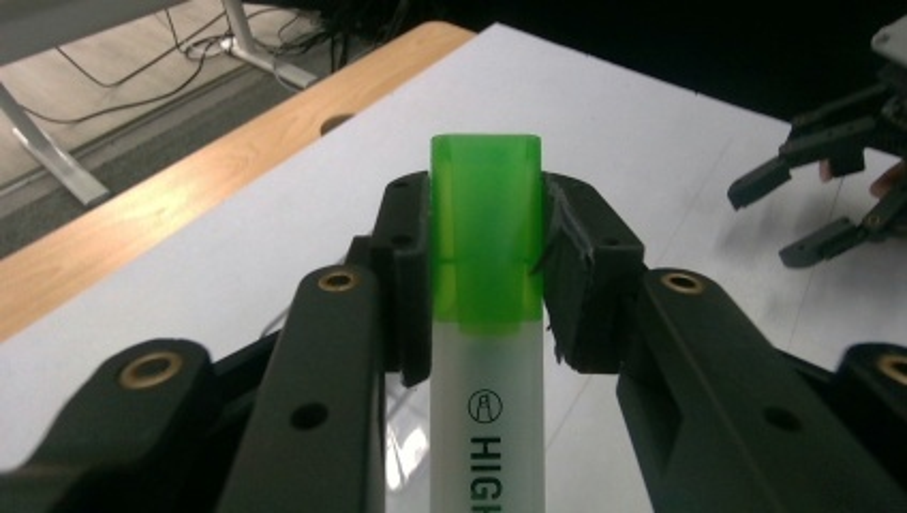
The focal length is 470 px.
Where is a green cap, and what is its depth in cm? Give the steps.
Position in the image: (486, 165)
Endpoints: (486, 135), (486, 334)
Apparent span = 334 - 135 = 199 px
True span ≈ 3.9 cm
Depth = focal length × true span / apparent span = 470 × 3.9 / 199 = 9.2 cm
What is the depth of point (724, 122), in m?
0.451
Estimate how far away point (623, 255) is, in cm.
7.6
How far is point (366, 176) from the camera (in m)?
0.391
